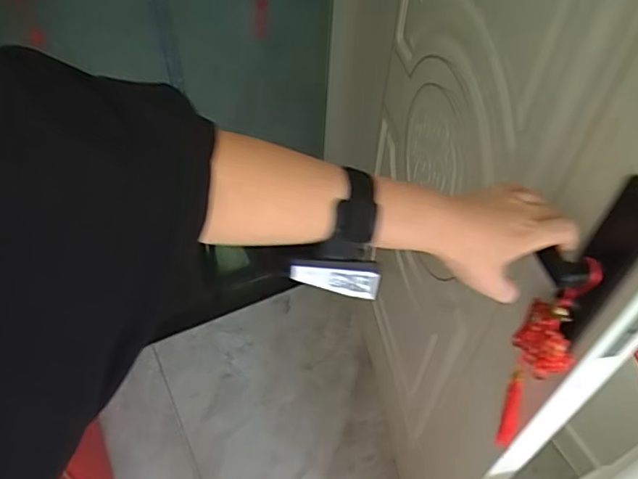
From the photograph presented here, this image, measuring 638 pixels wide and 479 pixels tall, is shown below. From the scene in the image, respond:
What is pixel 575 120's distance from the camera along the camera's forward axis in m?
0.526

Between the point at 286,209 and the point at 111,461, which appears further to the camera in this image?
the point at 111,461

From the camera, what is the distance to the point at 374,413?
4.565ft

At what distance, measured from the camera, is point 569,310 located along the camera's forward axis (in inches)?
19.57

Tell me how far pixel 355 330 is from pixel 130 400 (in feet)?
1.963

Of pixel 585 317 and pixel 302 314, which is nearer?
pixel 585 317

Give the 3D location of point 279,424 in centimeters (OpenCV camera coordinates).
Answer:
(-9.4, 44.1, 131.4)

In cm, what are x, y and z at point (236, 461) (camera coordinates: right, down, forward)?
(-18.8, 50.6, 126.2)

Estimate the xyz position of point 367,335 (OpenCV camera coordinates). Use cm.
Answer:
(13.1, 26.1, 150.2)

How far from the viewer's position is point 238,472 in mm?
1245

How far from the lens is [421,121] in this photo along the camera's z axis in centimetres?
87.7

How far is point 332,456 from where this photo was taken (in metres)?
1.255

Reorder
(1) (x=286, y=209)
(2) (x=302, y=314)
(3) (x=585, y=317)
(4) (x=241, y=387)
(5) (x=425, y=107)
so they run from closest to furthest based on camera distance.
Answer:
1. (1) (x=286, y=209)
2. (3) (x=585, y=317)
3. (5) (x=425, y=107)
4. (4) (x=241, y=387)
5. (2) (x=302, y=314)

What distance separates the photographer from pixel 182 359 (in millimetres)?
1427

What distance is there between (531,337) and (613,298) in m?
0.105

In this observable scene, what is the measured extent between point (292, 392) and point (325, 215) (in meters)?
1.064

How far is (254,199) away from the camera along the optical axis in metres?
0.364

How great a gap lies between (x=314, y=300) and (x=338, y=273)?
110.6cm

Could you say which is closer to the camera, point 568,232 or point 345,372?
point 568,232

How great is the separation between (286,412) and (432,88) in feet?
2.843

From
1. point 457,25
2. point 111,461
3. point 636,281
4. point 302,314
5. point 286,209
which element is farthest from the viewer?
point 302,314

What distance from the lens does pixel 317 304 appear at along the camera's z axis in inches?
59.80

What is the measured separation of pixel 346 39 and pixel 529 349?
2.900 feet
